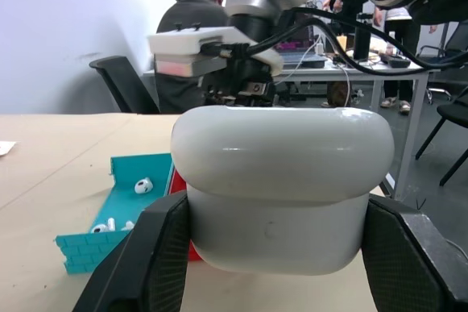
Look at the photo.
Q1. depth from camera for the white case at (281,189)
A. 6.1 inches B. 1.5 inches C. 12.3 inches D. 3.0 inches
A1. D

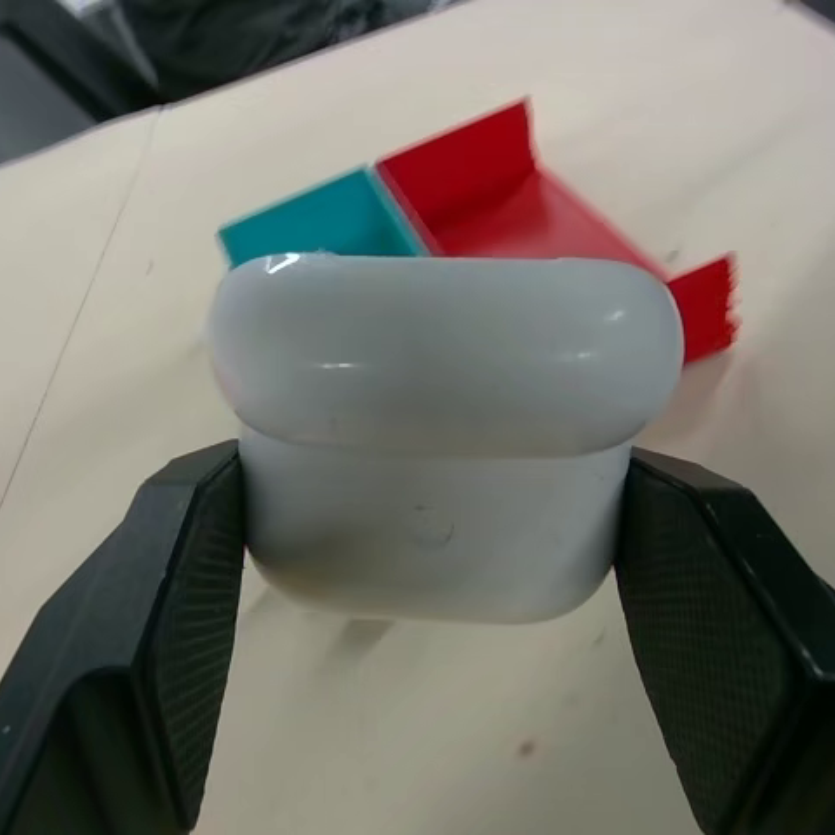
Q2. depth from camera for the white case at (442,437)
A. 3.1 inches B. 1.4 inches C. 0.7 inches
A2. A

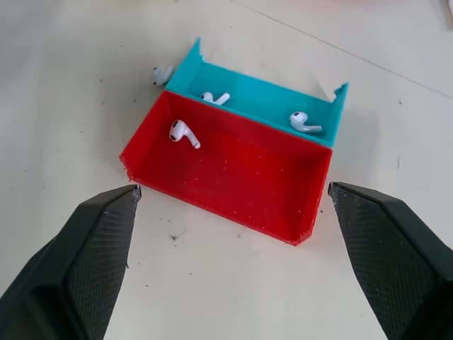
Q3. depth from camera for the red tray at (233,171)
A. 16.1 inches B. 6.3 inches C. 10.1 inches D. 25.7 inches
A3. C

